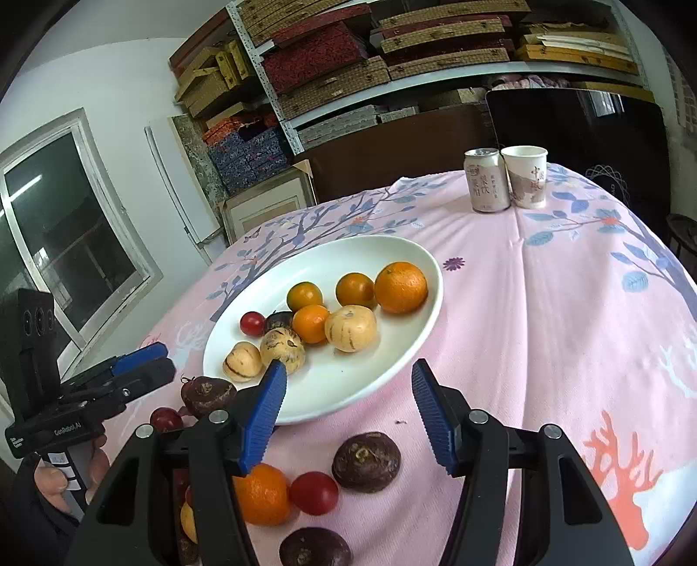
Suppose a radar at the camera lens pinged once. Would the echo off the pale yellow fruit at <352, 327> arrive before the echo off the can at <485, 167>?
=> yes
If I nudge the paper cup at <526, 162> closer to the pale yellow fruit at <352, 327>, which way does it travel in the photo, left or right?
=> left
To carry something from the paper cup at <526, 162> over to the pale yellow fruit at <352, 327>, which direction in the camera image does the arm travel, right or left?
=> left
